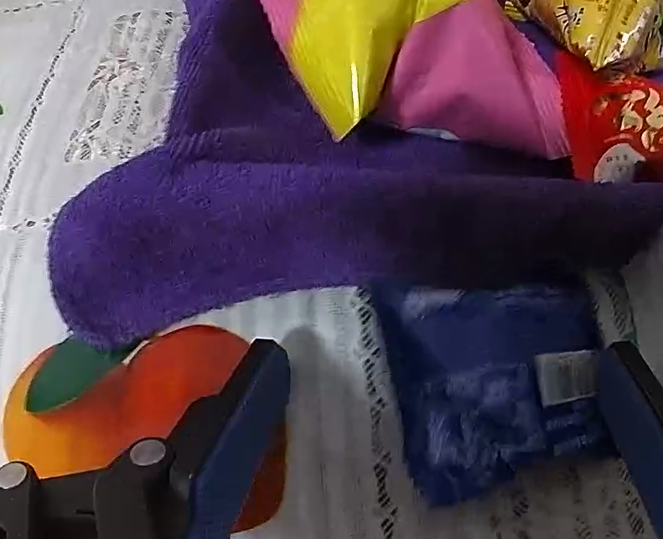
Q1. Can you tell how far the spot at pixel (x=74, y=420) is from the camera? [metres]
A1. 0.121 m

Q2. Given 0.05 m, is the spot at pixel (x=375, y=90) nearer the camera than that?
A2. No

Q3. How far back from the lens is the spot at pixel (x=477, y=287)? [metres]
A3. 0.120 m

